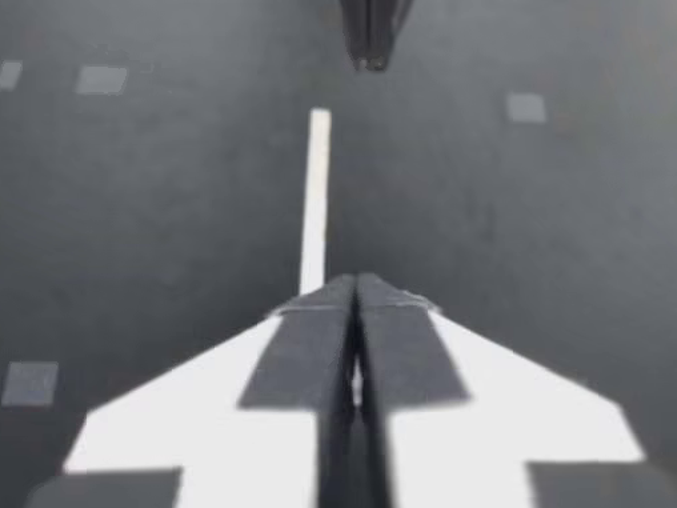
From the strip at [313, 198] to pixel [309, 88] it is 7.0cm.
From where the picture was taken, the strip at [313, 198] is about 39.5cm away.
The depth of pixel [537, 319] is 36.2cm.
The real-world distance between pixel [56, 228] and pixel [537, 319] is approximately 21.4cm.
The additional distance from the camera to pixel [181, 12], beyond pixel [56, 228], is 8.2cm.
In this image, the depth of pixel [305, 66] is roughly 44.3cm.
Pixel [105, 203] sits 38.7cm from the camera.
